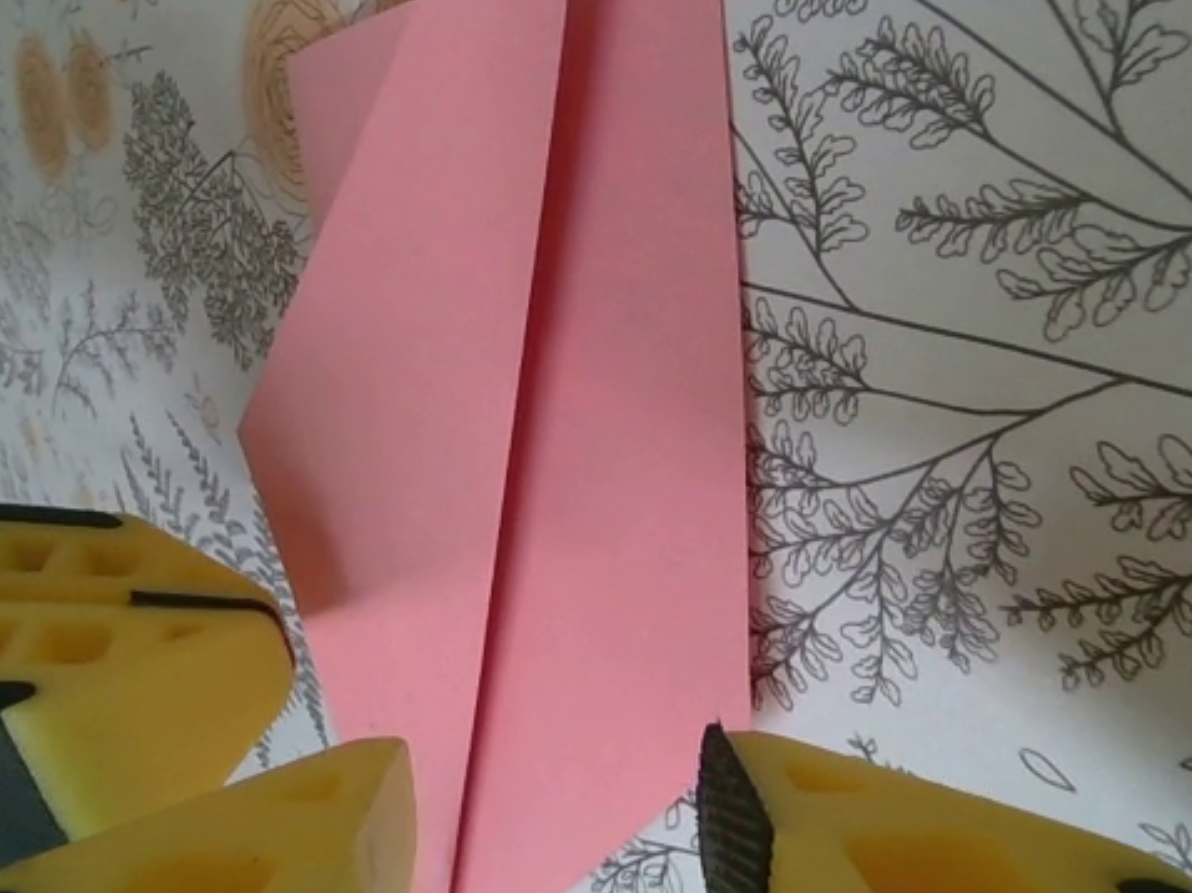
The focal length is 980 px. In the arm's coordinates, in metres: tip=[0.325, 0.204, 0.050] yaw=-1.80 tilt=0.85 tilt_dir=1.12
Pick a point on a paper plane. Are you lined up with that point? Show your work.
Paper plane: at (544, 407)
Spot straight below the gripper: (801, 634)
Offset right in the image ≈ -0.042 m
Offset up in the image ≈ 0.021 m
Image right, in the arm's axes = (cos(yaw), sin(yaw)) = (cos(-1.80), sin(-1.80)) = (-0.227, -0.974)
Image up, in the arm's axes = (-sin(yaw), cos(yaw)) = (0.974, -0.227)
Move = offset right * image right + offset up * image up = -0.042 * (-0.227, -0.974) + 0.021 * (0.974, -0.227) = (0.030, 0.036) m
Target = tip + move = (0.325, 0.204) + (0.030, 0.036) = (0.355, 0.240) m
Distance to move = sqrt(0.030^2 + 0.036^2) = 0.047 m
Lined up (within 0.02 m)? 0.047 >= 0.02, so no
